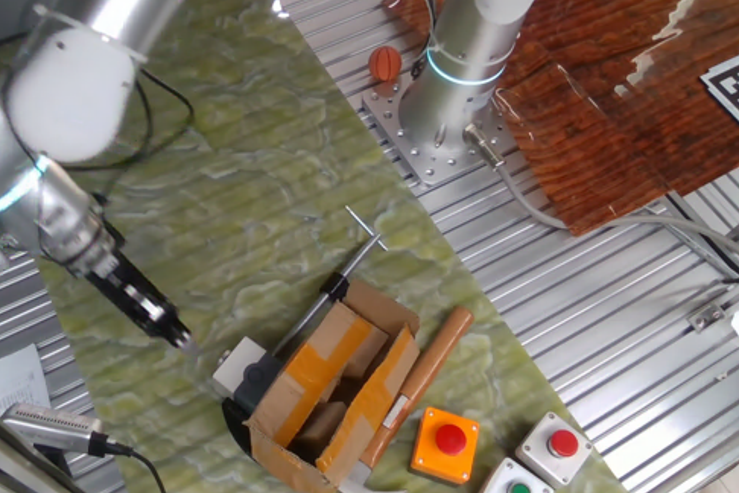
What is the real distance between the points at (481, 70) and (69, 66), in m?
0.652
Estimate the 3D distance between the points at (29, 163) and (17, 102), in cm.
14.2
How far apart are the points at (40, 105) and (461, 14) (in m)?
0.614
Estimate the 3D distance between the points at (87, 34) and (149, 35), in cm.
5.7
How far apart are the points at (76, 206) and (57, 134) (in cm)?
17.1
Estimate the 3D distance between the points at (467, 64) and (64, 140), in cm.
63.9
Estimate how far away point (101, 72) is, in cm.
63.5
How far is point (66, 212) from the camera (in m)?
0.786
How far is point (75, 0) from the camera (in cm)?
62.7
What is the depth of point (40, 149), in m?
0.645
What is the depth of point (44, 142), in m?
0.640
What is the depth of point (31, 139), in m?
0.638
